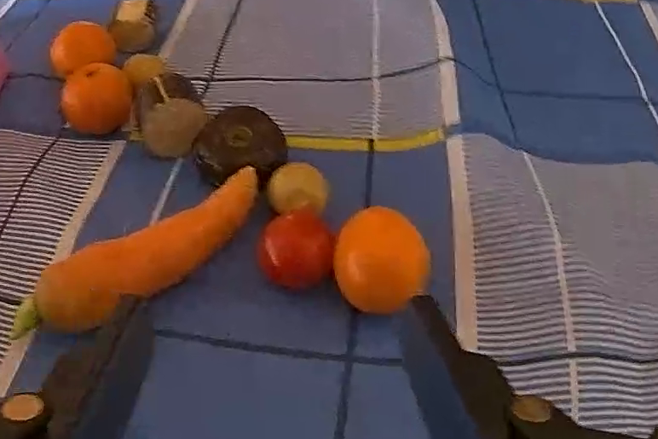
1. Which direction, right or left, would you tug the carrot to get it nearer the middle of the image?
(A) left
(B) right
B
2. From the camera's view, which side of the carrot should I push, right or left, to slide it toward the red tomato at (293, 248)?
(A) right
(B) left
B
